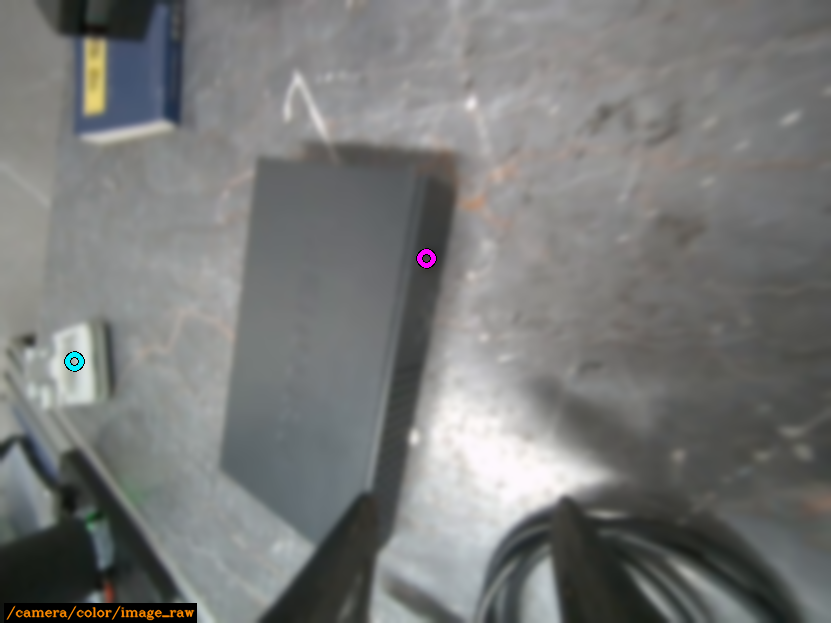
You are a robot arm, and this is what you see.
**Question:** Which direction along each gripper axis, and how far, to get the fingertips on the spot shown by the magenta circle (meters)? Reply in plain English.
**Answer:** 0.015 metres left, 0.041 metres up and 0.078 metres forward, relative to the hand.

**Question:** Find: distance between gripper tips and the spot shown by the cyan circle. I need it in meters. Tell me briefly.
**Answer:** About 0.392 metres straight-line.

